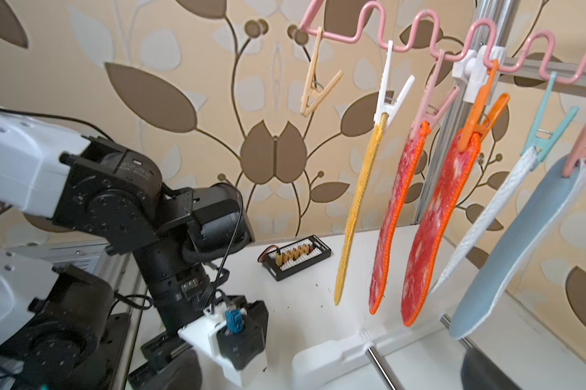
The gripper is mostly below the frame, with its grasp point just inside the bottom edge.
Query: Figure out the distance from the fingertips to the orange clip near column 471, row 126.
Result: ~24.9 cm
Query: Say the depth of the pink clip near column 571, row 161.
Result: ~25.4 cm
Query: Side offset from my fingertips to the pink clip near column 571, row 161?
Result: right by 22.5 cm
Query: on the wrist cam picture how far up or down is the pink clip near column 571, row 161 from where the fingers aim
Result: up by 1.5 cm
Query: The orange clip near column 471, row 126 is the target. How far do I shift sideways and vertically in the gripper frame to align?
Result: right by 13.4 cm / up by 4.1 cm
